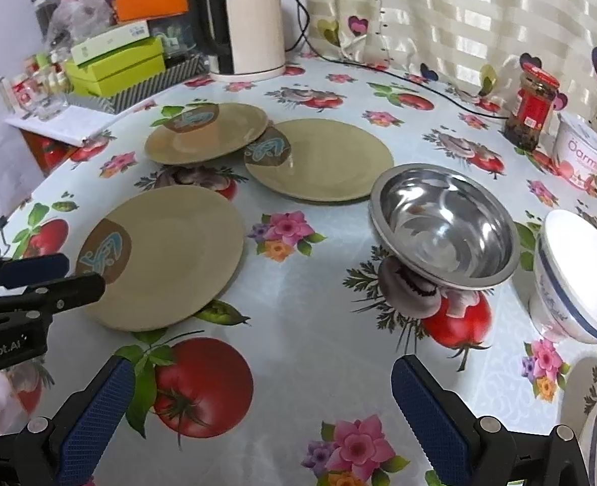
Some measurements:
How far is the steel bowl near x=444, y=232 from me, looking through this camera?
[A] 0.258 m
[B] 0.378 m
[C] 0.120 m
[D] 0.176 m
[A] 0.258 m

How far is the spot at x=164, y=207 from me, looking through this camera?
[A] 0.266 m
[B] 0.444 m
[A] 0.266 m

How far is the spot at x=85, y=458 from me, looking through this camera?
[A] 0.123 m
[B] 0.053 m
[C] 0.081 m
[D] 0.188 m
[B] 0.053 m

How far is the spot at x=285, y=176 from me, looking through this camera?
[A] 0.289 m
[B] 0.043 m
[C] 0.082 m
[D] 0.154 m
[A] 0.289 m

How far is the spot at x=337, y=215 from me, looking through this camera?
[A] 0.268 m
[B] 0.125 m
[A] 0.268 m

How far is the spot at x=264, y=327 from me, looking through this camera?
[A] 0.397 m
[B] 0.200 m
[B] 0.200 m

